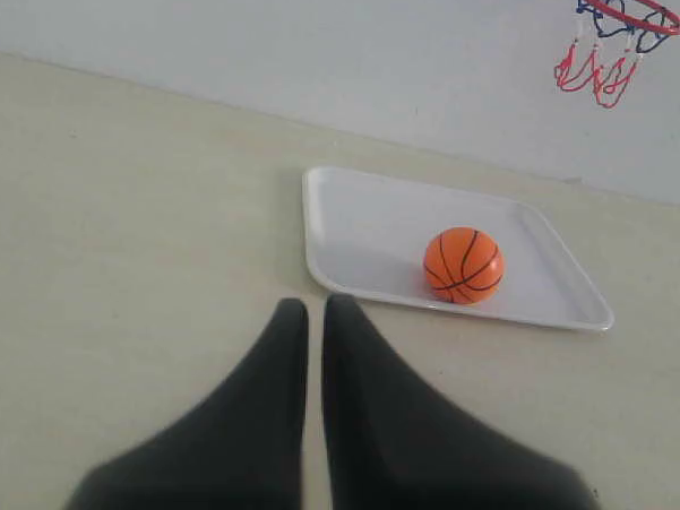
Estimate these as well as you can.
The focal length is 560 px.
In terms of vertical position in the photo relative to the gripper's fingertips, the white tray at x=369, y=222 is further up.
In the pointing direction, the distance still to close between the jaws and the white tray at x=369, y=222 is 15.0 inches.
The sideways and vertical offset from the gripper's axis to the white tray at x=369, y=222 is 1.9 inches right and 4.6 inches down.
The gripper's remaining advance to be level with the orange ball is 10.7 inches.
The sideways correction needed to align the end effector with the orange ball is 4.2 inches right.
